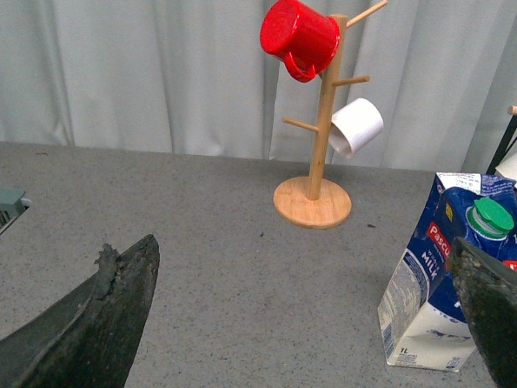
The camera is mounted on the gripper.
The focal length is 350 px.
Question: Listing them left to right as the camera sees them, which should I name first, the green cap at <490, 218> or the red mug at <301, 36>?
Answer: the red mug

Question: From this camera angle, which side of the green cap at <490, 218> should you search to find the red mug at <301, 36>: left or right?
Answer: left

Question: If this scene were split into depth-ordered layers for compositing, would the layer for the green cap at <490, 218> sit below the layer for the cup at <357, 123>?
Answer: no

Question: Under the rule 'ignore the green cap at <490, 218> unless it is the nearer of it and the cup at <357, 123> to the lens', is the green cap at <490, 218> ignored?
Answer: no

